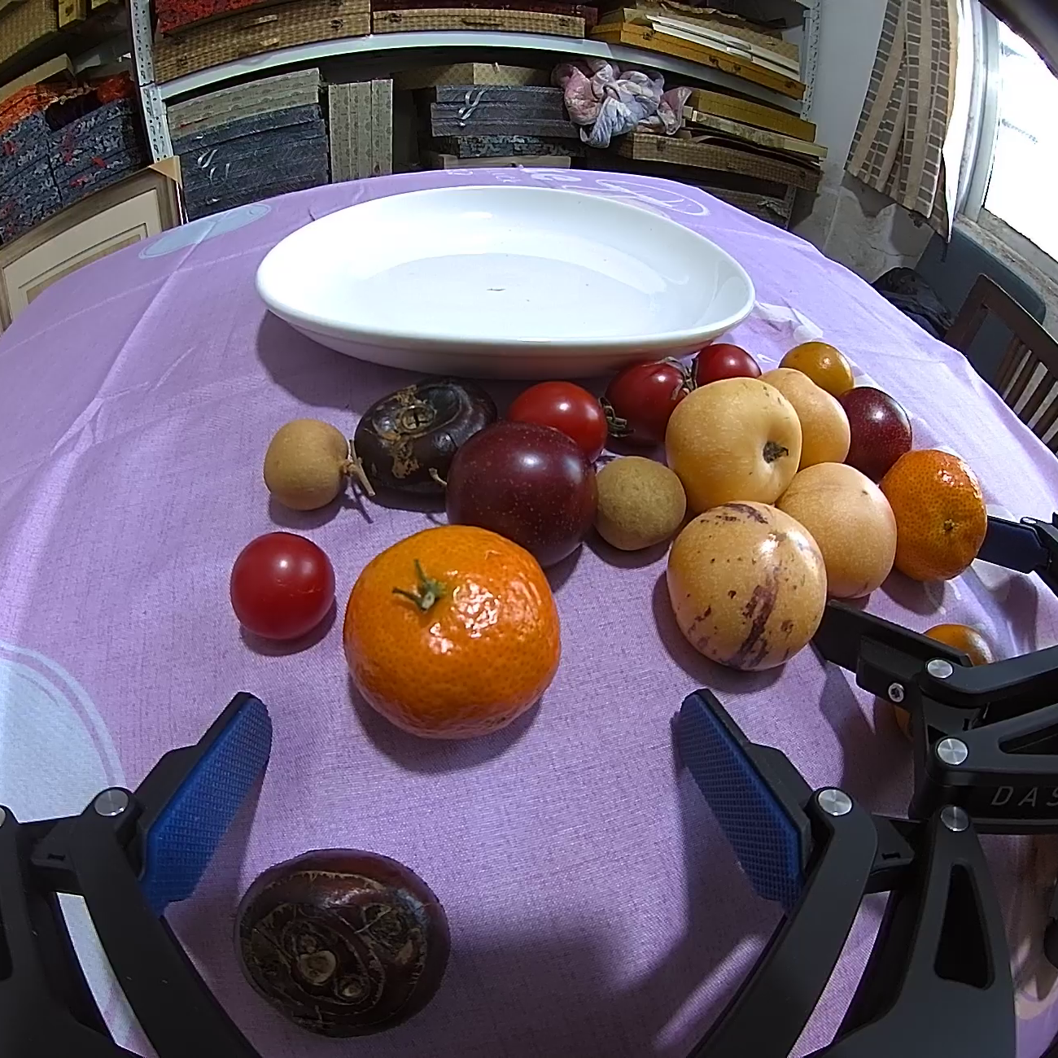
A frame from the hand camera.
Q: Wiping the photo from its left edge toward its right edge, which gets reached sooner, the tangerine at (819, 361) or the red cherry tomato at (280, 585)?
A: the red cherry tomato
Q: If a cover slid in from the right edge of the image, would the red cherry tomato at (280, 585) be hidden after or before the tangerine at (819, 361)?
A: after
